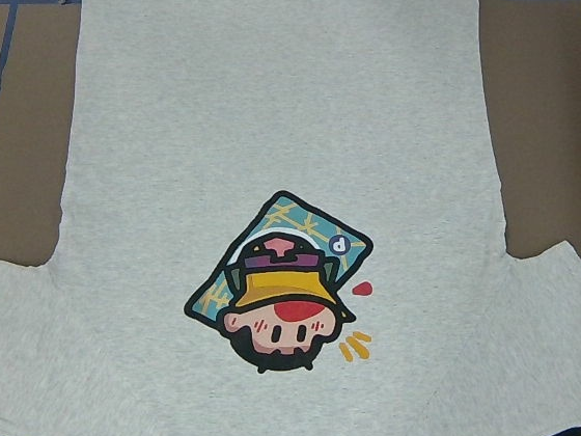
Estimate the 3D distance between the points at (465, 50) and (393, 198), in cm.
24.3
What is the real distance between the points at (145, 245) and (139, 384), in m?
0.16
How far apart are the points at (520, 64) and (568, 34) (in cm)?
9.0
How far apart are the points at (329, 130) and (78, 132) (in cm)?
31.2
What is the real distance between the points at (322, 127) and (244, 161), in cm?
10.8
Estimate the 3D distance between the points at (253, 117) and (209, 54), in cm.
11.5
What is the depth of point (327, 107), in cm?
92.2
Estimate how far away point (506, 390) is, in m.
0.78
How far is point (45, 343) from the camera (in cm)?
78.0
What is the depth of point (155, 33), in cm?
96.1
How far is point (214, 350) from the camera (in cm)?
78.9
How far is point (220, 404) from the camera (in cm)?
77.0
